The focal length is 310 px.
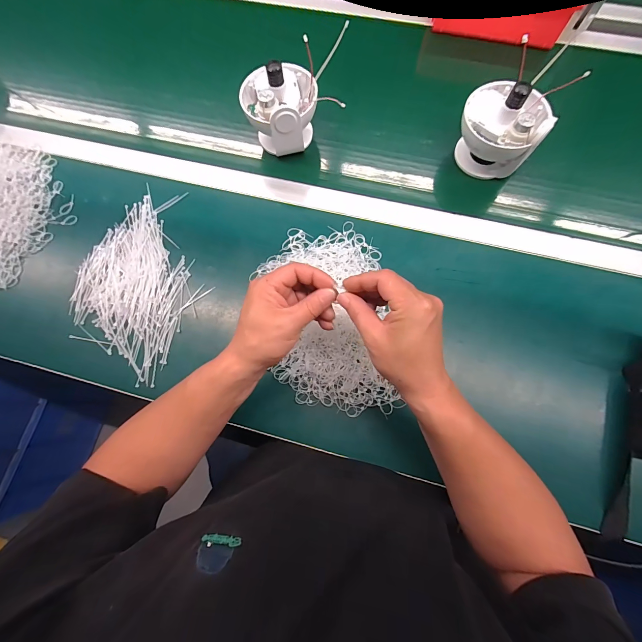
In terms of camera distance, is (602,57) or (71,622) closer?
(71,622)

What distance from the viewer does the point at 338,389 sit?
0.407 meters

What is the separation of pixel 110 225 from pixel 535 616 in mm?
676

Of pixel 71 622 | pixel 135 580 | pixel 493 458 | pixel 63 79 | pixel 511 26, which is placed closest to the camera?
pixel 71 622

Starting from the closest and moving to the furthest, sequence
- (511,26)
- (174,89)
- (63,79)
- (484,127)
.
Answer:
(484,127), (511,26), (63,79), (174,89)

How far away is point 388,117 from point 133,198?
0.600 m

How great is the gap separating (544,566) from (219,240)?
537mm

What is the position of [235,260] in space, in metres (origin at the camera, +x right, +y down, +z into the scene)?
(-0.133, -0.094, 0.478)

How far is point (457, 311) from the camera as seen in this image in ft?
1.442

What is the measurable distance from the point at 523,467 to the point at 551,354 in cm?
19.7

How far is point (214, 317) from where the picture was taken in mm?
453

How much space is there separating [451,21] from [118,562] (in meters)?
0.873

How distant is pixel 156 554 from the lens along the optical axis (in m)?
0.216

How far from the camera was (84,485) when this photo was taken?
1.005 ft

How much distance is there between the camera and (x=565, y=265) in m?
0.455

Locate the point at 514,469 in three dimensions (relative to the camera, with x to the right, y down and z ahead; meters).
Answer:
(0.180, 0.138, 0.286)

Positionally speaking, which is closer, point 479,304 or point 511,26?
point 479,304

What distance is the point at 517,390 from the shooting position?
1.331ft

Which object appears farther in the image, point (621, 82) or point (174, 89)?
point (174, 89)

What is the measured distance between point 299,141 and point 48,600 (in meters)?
0.554

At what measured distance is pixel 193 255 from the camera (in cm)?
48.1

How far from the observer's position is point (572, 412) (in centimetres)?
39.5

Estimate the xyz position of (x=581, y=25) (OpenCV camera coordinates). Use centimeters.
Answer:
(45.9, -52.1, 54.1)
